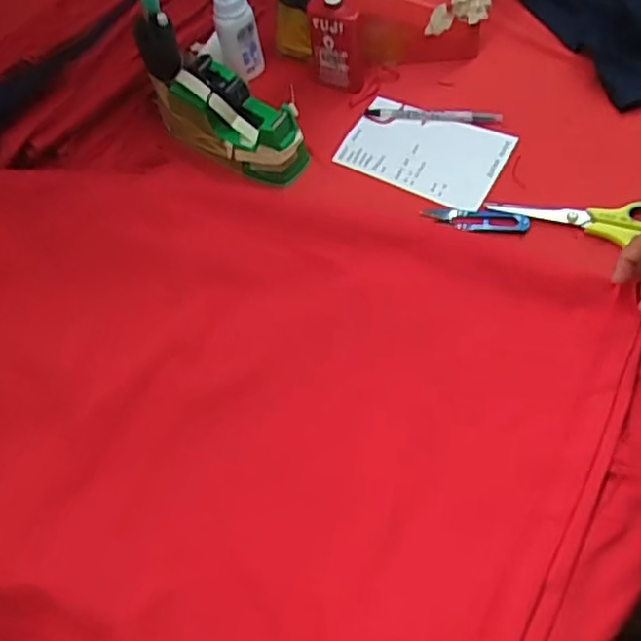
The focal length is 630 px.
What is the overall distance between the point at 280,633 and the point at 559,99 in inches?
22.91

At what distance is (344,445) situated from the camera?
0.53 m

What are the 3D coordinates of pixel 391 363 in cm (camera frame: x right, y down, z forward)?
(6.2, 3.8, 55.5)

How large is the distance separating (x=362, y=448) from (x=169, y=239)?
26.3 cm

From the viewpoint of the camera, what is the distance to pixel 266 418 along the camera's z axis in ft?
1.79

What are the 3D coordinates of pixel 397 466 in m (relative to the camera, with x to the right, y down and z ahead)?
(0.064, 0.120, 0.520)

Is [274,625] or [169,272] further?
[169,272]

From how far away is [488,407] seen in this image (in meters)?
0.53

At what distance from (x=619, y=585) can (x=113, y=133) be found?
0.62 meters

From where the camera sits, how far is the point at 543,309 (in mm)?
551

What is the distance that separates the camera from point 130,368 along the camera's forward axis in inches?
21.91

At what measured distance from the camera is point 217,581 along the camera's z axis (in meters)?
0.47

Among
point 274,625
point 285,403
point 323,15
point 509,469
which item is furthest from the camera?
point 323,15

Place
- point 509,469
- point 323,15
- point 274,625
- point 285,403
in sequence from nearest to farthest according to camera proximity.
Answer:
point 274,625
point 509,469
point 285,403
point 323,15

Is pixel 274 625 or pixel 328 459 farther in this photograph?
pixel 328 459

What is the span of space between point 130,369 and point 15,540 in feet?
0.52

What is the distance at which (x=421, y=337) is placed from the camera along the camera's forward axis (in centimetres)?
56.2

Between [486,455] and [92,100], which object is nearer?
[486,455]

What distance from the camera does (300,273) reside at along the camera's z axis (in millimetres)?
587

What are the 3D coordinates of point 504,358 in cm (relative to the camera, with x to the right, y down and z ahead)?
(15.7, 3.2, 54.2)

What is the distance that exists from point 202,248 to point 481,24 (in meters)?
0.39

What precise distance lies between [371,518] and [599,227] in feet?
1.15

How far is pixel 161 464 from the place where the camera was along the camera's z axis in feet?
1.72
